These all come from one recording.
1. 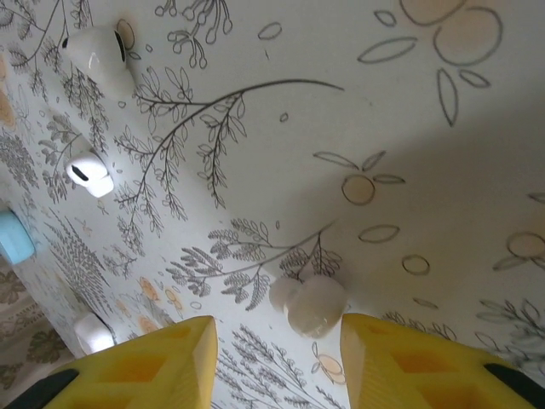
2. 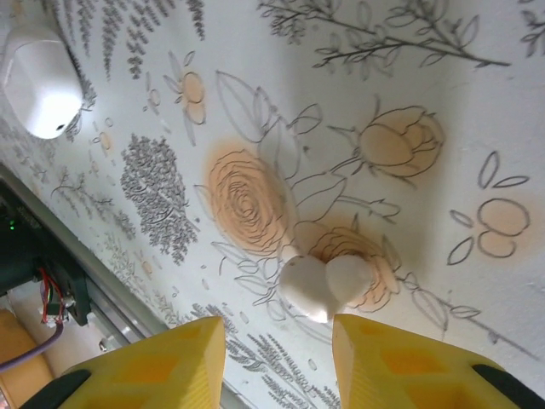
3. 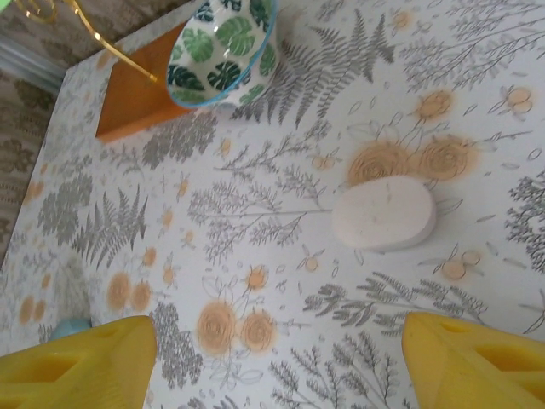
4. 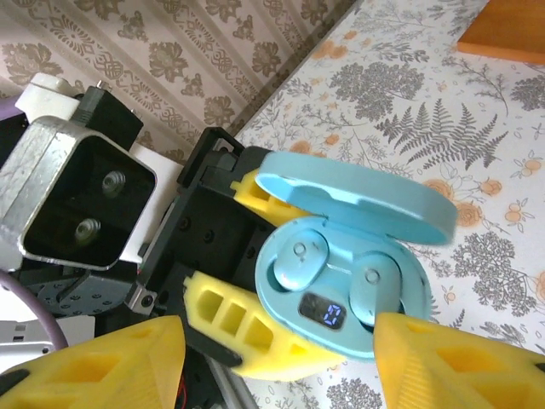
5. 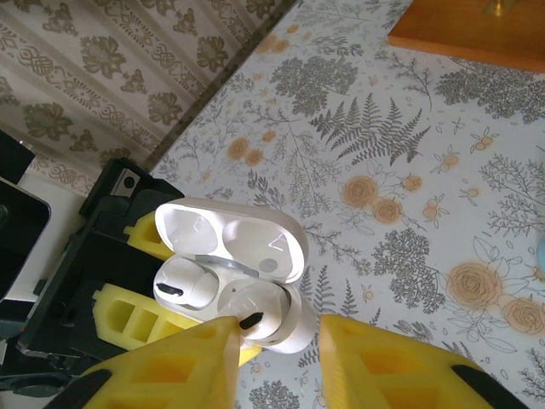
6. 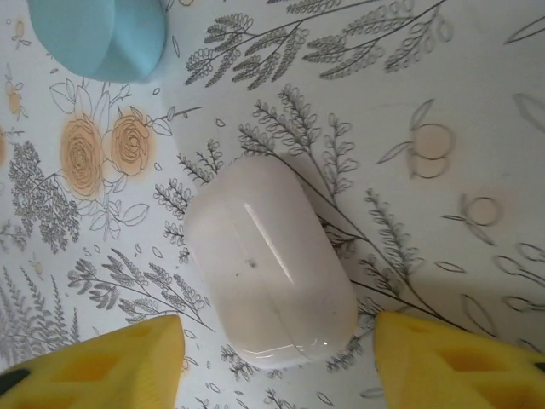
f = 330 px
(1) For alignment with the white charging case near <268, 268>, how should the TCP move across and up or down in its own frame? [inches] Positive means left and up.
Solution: 0.1, 0.8
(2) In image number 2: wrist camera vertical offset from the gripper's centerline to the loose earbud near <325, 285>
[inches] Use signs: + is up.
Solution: 0.4
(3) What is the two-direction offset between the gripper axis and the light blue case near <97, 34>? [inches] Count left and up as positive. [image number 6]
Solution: 2.3, 3.0
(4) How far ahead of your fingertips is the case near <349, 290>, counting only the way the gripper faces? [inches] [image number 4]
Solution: 0.4
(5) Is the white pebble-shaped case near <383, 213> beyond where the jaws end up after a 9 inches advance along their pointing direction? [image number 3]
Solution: No
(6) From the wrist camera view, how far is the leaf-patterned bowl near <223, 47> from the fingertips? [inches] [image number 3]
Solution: 12.3
